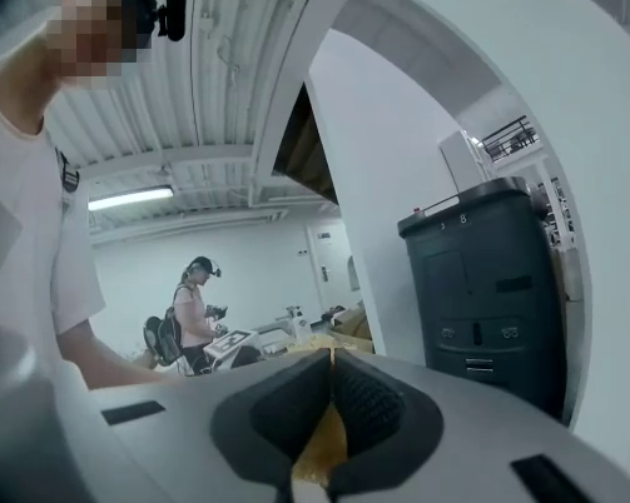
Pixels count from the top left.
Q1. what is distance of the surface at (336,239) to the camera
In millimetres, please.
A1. Roughly 3899 millimetres

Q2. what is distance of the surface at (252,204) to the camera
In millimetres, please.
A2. Roughly 2866 millimetres

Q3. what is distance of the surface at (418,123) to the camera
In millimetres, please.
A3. Roughly 1438 millimetres

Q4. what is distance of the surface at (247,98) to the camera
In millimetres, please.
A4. Roughly 1413 millimetres

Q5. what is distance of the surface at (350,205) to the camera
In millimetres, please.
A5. Roughly 911 millimetres

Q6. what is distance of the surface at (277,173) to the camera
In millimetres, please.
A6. Roughly 2358 millimetres

